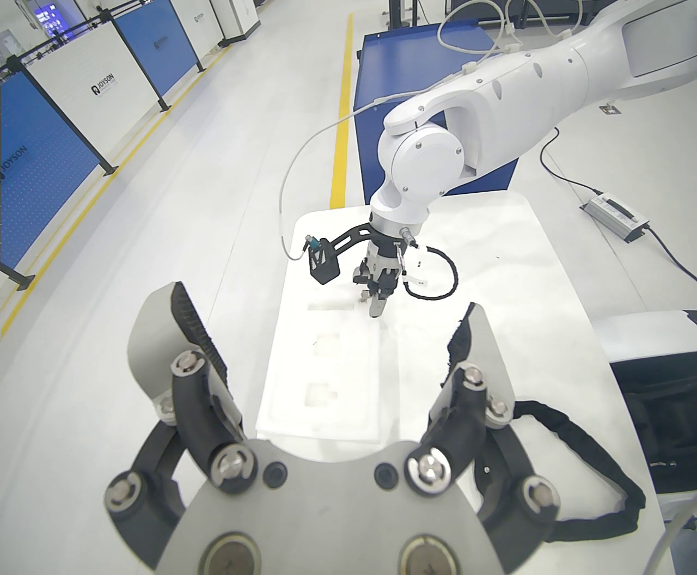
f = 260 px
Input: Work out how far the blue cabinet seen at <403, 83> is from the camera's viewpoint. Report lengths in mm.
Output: 652 mm
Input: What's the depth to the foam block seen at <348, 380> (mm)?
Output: 439 mm
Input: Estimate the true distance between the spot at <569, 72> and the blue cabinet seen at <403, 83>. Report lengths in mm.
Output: 536 mm
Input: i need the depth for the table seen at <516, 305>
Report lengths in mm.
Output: 487 mm
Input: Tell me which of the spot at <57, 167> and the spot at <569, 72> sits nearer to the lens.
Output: the spot at <569, 72>
